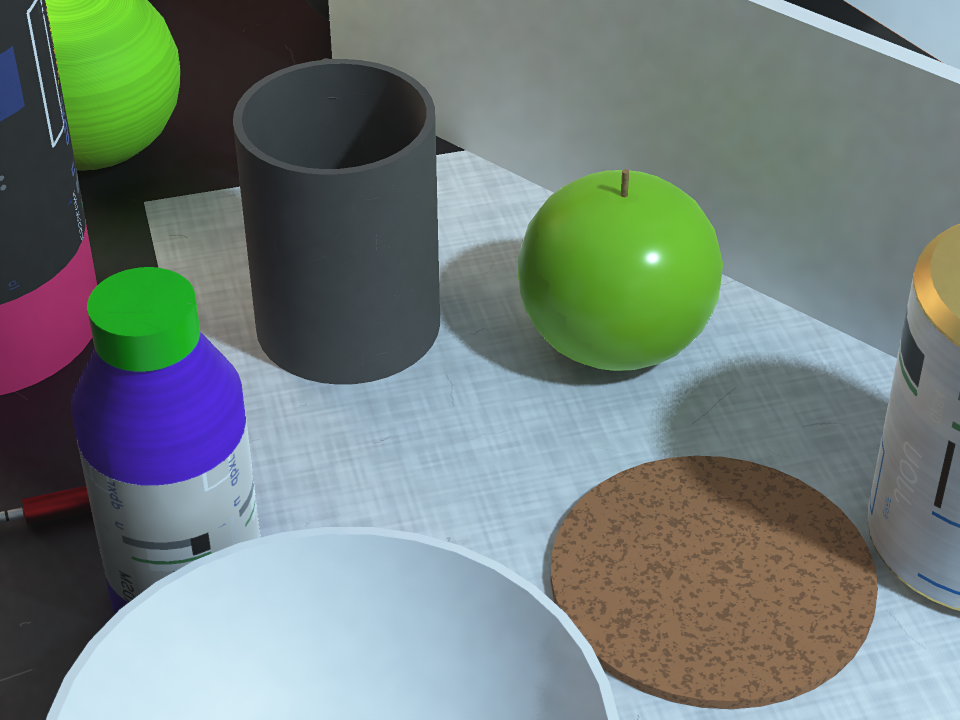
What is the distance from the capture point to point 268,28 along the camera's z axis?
850mm

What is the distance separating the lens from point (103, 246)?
2.402ft

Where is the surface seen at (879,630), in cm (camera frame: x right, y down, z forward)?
(12.5, 8.5, 58.7)

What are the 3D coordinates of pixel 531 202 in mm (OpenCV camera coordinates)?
(21, -63, 752)

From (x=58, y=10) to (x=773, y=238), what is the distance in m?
0.288

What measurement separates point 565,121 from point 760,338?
0.385ft

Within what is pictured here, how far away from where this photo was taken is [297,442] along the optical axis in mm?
650

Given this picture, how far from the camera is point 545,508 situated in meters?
0.626

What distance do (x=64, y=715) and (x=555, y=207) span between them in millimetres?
249

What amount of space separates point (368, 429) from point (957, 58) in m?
0.339

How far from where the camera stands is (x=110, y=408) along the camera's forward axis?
1.729ft

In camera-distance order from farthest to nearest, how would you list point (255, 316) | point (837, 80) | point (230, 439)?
point (255, 316), point (837, 80), point (230, 439)

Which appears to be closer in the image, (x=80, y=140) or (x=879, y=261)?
(x=879, y=261)

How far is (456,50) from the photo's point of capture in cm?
75.0

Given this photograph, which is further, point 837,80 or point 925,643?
point 837,80

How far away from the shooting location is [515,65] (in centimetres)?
73.2

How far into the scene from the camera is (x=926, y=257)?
55.2 centimetres
